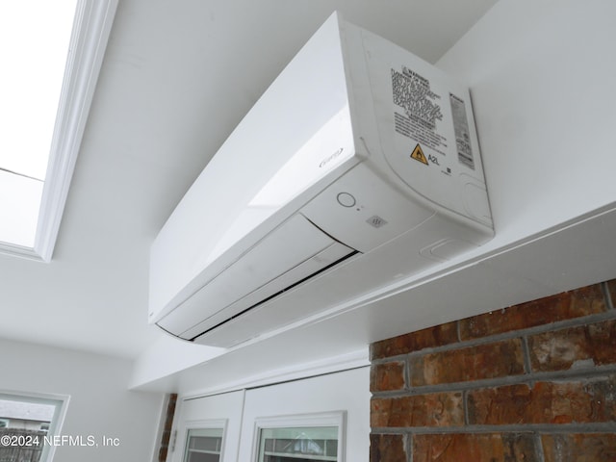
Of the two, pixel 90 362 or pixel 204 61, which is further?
pixel 90 362

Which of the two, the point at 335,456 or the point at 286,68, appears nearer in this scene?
the point at 286,68

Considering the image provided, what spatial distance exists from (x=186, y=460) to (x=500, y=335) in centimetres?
203

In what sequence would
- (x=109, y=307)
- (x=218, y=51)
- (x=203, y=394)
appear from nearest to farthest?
(x=218, y=51) → (x=109, y=307) → (x=203, y=394)

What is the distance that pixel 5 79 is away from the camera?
950 mm

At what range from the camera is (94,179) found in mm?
1088

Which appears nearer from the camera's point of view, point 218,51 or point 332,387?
point 218,51

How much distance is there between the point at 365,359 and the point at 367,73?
2.56ft

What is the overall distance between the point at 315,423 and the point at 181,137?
0.87m

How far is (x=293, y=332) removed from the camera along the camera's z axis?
1001 mm

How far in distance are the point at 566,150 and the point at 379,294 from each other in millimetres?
346

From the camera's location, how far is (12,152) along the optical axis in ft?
3.84

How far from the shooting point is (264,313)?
0.91 meters

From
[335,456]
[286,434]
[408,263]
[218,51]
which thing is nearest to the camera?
[408,263]

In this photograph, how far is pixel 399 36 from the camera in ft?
2.35

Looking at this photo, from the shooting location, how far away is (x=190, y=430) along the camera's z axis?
2258 mm

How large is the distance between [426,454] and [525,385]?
0.24 metres

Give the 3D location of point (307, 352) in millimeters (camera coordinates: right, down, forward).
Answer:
(-1, 340, 1215)

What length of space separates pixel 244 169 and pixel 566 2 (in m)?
0.50

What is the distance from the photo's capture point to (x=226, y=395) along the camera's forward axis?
190 cm

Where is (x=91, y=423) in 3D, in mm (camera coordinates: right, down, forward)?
(-1176, 1050, 2367)

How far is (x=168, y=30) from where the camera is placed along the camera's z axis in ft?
2.41

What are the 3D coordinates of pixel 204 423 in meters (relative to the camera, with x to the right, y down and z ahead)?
(-0.49, 0.92, 2.07)
